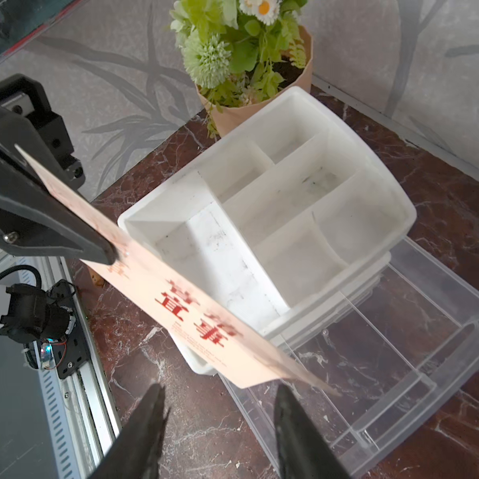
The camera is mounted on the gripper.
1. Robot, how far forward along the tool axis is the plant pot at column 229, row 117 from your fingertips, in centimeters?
41.1cm.
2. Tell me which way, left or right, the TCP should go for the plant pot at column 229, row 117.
Right.
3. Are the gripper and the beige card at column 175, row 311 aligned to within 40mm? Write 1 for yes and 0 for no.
1
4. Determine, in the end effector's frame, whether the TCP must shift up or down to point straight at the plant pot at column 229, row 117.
Up.
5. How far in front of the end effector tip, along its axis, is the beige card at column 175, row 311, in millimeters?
47mm.
